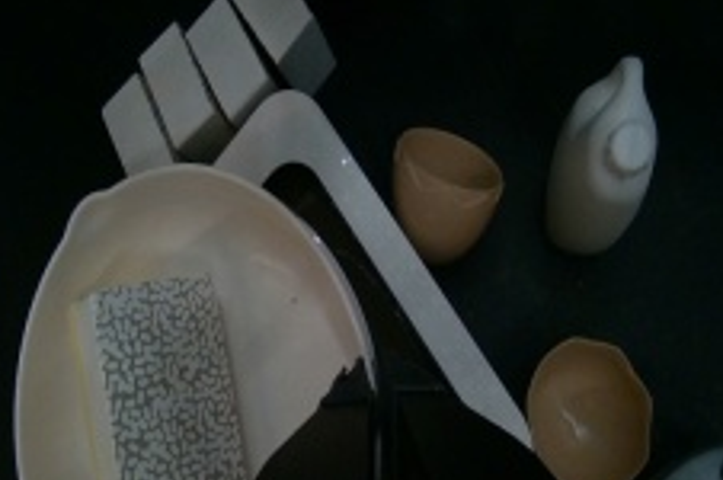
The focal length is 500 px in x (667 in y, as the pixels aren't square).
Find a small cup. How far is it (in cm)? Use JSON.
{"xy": [446, 190], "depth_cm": 20.7}
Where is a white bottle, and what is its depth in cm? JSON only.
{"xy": [606, 145], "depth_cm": 16.7}
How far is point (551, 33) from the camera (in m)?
0.25
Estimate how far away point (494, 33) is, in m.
0.25
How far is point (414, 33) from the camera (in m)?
0.27
